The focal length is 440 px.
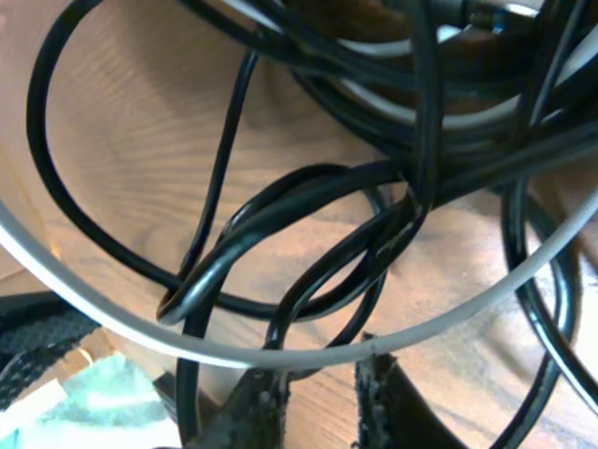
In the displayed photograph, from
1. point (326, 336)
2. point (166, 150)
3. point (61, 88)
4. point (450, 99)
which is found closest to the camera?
point (450, 99)

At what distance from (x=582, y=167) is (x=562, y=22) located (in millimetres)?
32

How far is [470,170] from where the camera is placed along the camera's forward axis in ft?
0.26

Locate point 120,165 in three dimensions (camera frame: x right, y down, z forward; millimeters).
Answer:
(-123, -41, 304)

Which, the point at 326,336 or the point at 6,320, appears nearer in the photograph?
the point at 6,320

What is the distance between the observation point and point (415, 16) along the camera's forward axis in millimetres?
70

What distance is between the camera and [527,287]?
0.305 feet

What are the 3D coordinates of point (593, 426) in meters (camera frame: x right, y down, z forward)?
(0.077, 0.053, 0.112)

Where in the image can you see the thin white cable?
(287,355)

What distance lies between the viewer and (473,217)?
0.11m

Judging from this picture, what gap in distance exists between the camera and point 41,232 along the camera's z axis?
0.78m

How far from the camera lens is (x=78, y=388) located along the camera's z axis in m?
0.86

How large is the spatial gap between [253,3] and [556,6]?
0.07 meters

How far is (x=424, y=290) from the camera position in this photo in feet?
0.45

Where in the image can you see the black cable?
(424,103)

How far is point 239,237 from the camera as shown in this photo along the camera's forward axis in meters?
0.08

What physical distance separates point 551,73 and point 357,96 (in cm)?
5.4

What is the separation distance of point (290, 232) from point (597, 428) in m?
0.12

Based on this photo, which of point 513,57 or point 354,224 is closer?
point 513,57
